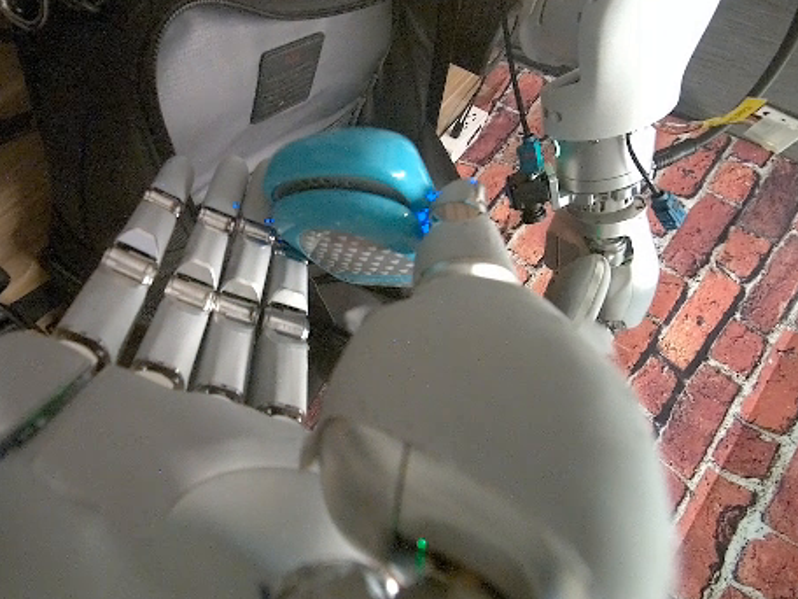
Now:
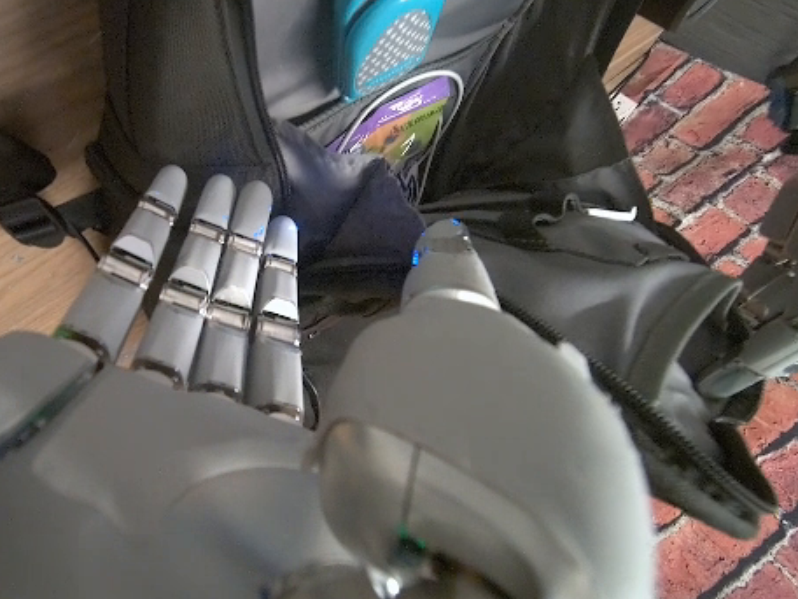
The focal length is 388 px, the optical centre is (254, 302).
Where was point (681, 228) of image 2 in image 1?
hidden
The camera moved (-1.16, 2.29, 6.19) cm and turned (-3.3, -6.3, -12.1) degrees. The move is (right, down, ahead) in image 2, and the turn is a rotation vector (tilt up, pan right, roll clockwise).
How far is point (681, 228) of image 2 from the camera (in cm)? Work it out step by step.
Same point in image 1: hidden, so can't triangulate
Depth by eye ≈ 67.1 cm
